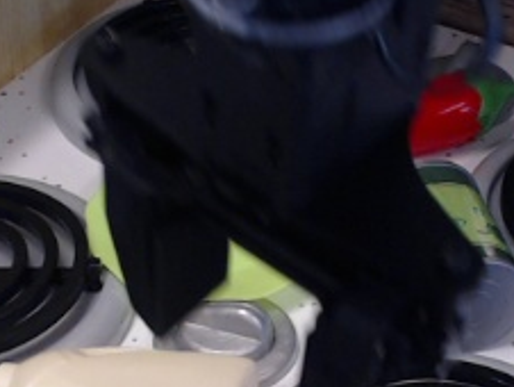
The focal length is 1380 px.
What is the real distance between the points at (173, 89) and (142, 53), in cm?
1.4
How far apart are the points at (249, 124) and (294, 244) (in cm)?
3.5
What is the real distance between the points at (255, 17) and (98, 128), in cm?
8.3
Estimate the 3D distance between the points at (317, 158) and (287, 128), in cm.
1.5
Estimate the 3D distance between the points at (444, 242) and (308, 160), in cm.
3.1
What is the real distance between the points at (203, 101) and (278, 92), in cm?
2.2
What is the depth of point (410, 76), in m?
0.29
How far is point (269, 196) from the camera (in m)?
0.28
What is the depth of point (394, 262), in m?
0.27
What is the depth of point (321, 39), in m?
0.24
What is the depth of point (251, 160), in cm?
27.4
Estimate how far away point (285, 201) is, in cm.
27.6
